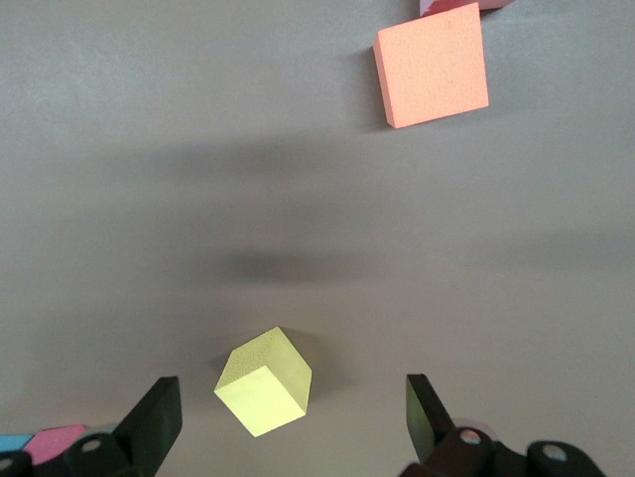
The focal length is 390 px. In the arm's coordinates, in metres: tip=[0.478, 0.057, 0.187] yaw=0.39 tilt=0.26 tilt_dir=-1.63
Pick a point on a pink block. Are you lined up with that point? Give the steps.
Pink block: pixel (50, 442)
Where the gripper would land: (329, 234)
Error right in the picture ≈ -0.320 m
Error up in the picture ≈ -0.255 m
Picture right, in the arm's axes = (cos(yaw), sin(yaw)) = (cos(0.39), sin(0.39)) = (0.925, 0.380)
Picture up, in the arm's axes = (-sin(yaw), cos(yaw)) = (-0.380, 0.925)
Move = error right · picture right + error up · picture up = -0.320 · (0.925, 0.380) + (-0.255) · (-0.380, 0.925) = (-0.199, -0.357) m
New position = tip + move = (0.478, 0.057) + (-0.199, -0.357) = (0.279, -0.300) m
Length of the move = √((-0.199)² + (-0.357)²) = 0.409 m
Lined up (within 0.02 m)? 0.409 ≥ 0.02, so no
